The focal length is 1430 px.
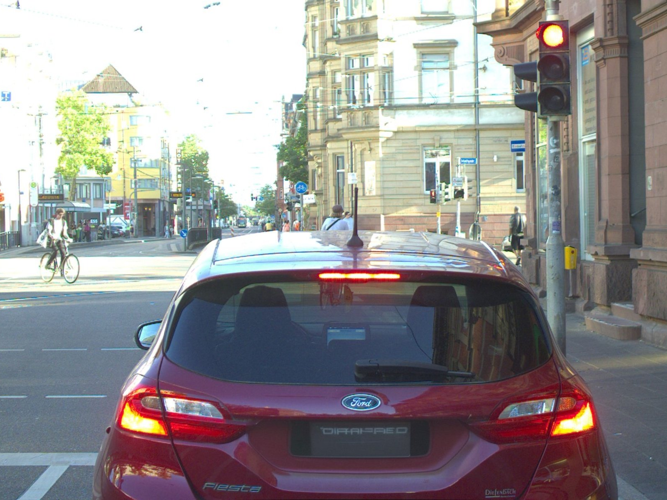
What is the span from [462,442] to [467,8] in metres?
59.4

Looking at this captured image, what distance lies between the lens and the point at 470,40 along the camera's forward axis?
62.3 meters

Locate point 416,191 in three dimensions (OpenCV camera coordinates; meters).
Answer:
(3.66, -2.54, 62.74)

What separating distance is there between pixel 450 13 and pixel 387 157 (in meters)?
6.81

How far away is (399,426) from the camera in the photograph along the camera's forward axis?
4.15 metres

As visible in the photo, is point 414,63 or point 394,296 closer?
point 394,296

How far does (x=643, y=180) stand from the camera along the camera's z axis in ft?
56.5

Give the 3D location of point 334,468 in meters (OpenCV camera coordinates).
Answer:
(0.00, 0.64, 4.20)

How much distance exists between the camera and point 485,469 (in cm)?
423

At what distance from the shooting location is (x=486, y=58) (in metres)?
62.3

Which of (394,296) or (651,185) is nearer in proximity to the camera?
(394,296)

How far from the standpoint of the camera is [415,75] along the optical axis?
2463 inches

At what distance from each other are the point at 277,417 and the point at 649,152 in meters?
13.8

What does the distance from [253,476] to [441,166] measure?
6456cm

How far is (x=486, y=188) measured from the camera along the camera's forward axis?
62.4 metres

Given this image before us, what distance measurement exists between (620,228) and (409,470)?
44.9ft

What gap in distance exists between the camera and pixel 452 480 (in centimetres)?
418

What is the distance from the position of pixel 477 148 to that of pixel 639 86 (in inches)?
1788

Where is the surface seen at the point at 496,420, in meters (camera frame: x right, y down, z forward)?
(0.48, 0.50, 4.20)

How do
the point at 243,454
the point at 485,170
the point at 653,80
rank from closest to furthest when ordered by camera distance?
the point at 243,454
the point at 653,80
the point at 485,170

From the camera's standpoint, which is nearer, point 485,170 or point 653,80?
point 653,80

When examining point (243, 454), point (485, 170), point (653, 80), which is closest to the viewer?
point (243, 454)

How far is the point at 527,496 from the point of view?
421cm
